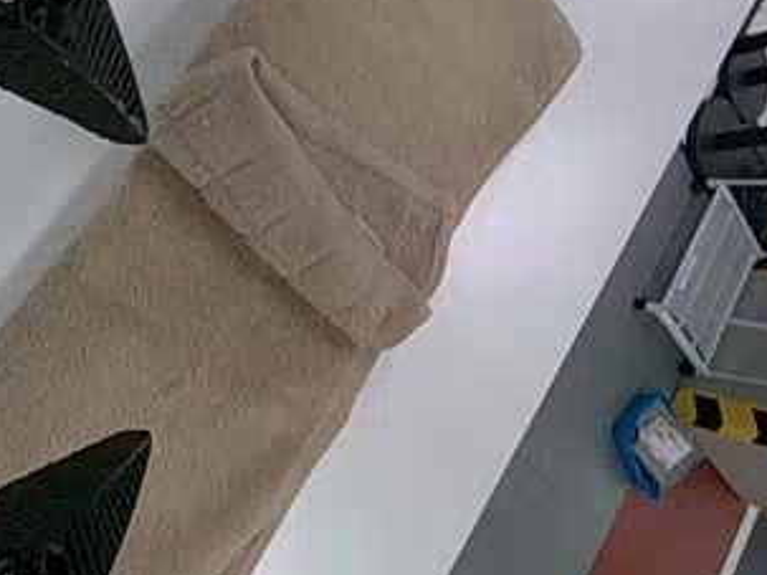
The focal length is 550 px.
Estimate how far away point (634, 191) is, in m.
0.442
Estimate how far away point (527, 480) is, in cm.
158.2
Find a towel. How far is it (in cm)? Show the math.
Position in the image: (203, 330)
Opposite edges: (125, 184), (376, 355)
Size in the image = √((376 - 125)² + (355 - 184)²) = 304 px
Real size ≈ 15.8 cm
Depth = focal length × real size / size in the image = 550 × 15.8 / 304 = 28.6 cm
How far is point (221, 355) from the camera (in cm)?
26.8
